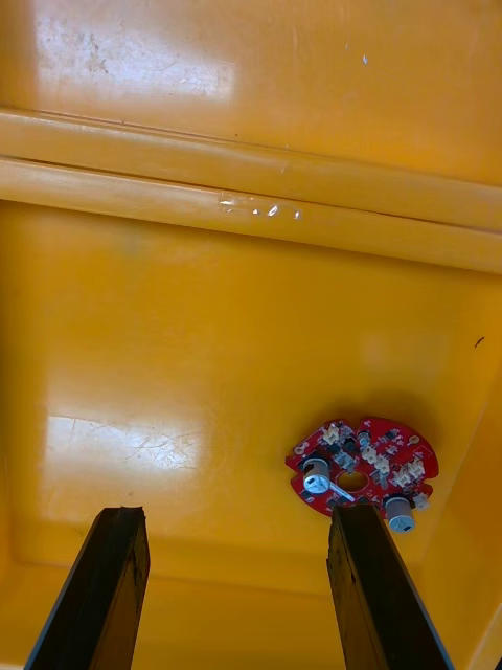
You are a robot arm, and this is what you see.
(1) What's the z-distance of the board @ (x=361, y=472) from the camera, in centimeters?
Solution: about 26.3 cm
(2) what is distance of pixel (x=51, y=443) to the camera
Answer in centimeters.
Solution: about 26.4 cm
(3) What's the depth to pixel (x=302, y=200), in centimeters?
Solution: about 15.2 cm
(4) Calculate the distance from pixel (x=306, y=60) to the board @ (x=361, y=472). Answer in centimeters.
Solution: about 23.5 cm
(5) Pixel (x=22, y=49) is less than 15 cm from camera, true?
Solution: no
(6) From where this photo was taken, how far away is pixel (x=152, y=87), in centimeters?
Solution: about 19.6 cm
